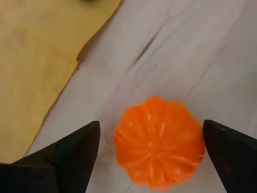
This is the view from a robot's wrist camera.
Prompt: What's the spacing between the jaw tips and the orange pumpkin at (158,143)? I need it in cm. Digits only.
Response: 2.2

